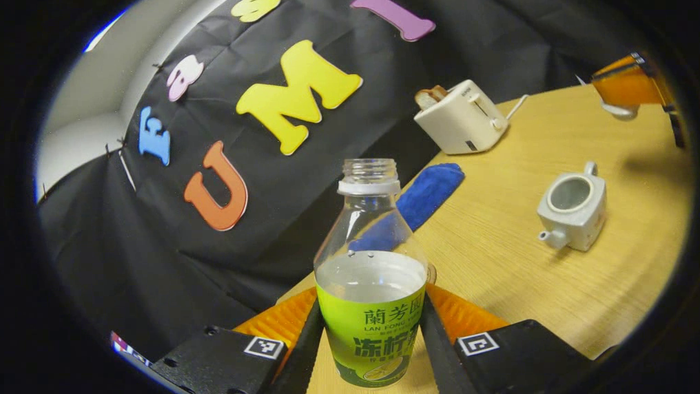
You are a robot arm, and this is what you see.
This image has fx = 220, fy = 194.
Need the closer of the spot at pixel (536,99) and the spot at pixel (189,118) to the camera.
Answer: the spot at pixel (536,99)
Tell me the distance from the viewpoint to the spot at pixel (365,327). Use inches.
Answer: 3.3 in
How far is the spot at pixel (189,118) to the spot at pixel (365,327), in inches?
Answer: 35.9 in
